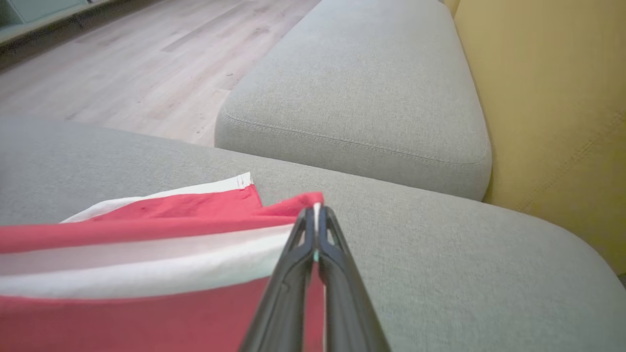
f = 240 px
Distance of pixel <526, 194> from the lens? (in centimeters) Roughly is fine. 39
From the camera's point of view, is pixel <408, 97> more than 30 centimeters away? yes
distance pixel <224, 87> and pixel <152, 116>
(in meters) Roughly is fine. 0.35
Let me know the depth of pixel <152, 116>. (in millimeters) 1028
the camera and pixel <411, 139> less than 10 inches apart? no
